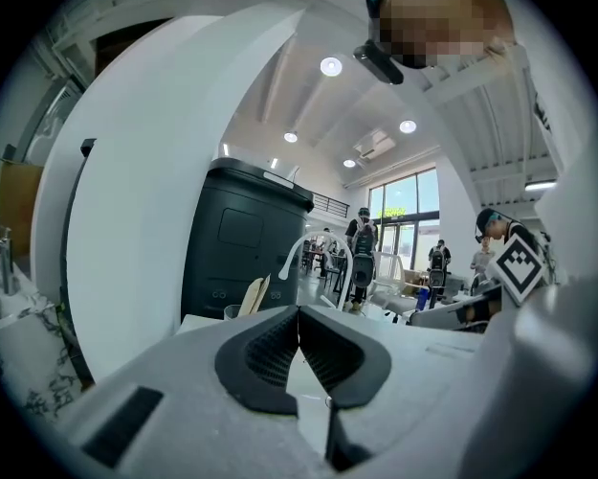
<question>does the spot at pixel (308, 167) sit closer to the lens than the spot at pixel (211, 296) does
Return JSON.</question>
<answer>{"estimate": false}</answer>
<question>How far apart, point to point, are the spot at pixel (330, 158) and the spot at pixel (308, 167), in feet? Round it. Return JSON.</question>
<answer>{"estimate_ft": 4}</answer>
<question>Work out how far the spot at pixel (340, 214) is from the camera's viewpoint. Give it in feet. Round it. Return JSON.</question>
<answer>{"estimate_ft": 22}</answer>
